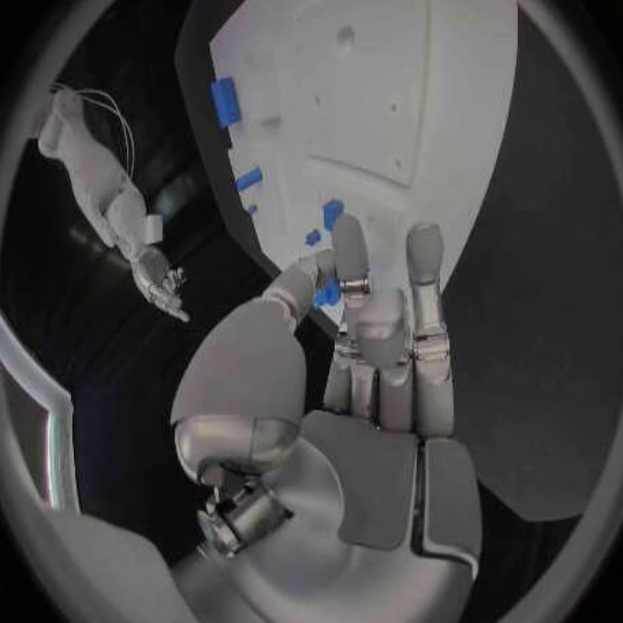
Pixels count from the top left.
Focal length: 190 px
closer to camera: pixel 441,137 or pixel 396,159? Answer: Pixel 441,137.
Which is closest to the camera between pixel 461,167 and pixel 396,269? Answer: Pixel 461,167.
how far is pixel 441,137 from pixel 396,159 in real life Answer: 3.2 centimeters.
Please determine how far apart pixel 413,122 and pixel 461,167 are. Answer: 3.6 centimeters.
